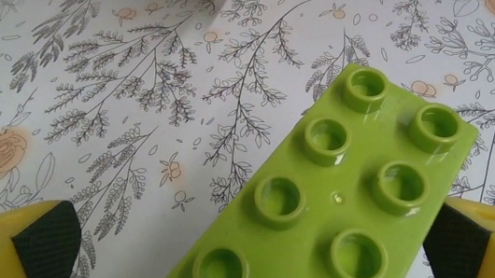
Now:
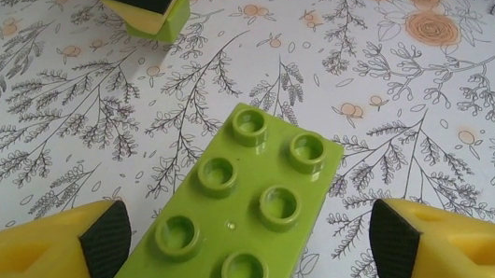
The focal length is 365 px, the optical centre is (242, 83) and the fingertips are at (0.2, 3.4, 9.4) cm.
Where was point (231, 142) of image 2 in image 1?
[340, 105]
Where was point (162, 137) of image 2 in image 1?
[220, 105]
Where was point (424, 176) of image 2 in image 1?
out of view
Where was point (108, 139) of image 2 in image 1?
[165, 103]
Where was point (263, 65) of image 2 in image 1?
[326, 37]
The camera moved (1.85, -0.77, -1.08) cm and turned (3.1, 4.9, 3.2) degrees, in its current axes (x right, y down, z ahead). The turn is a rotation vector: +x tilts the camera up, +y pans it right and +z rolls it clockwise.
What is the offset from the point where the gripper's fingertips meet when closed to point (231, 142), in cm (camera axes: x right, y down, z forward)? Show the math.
Same point in image 1: (340, 105)
Lens distortion: small
Without the rotation = (340, 105) rotated by (-3.1, -4.9, -3.2) degrees = (309, 120)
Disparity in x = 309 − 231 = 78 px
Pixels from centre = 309 − 242 = 67 px
Depth = (focal length × move right − pixels from centre × move ahead) ÷ disparity = (365 × 1.85 − 67 × (-1.08)) ÷ 78 = (675.25 − (-72.36)) ÷ 78 = 747.61 ÷ 78 = 9.6 cm
Right of the camera = (x − centre x) × depth ÷ focal length = (231 − 242) × 9.6 ÷ 365 = -0.3 cm
Down from the camera = (y − centre y) × depth ÷ focal length = (142 − 83) × 9.6 ÷ 365 = 1.6 cm
Offset = (right, down, depth) − fingertips = (-0.3, 1.6, 9.6) − (0.2, 3.4, 9.4) = (-0.5, -1.8, 0.2) cm
If I closed now, would that point be between the fingertips? maybe
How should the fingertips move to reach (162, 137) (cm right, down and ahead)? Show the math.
Same point in image 1: (220, 105)
Lens distortion: small
Without the rotation = (220, 105) rotated by (-3.1, -4.9, -3.2) degrees = (190, 127)
Disparity in x = 190 − 162 = 28 px
Pixels from centre = 190 − 242 = -52 px
Depth = (focal length × move right − pixels from centre × move ahead) ÷ disparity = (365 × 1.85 − (-52) × (-1.08)) ÷ 28 = (675.25 − 56.16) ÷ 28 = 619.09 ÷ 28 = 22.1 cm
Right of the camera = (x − centre x) × depth ÷ focal length = (162 − 242) × 22.1 ÷ 365 = -4.8 cm
Down from the camera = (y − centre y) × depth ÷ focal length = (137 − 83) × 22.1 ÷ 365 = 3.3 cm
Offset = (right, down, depth) − fingertips = (-4.8, 3.3, 22.1) − (0.2, 3.4, 9.4) = (-5.0, -0.1, 12.7) cm
If I closed now, would that point be between the fingertips? no
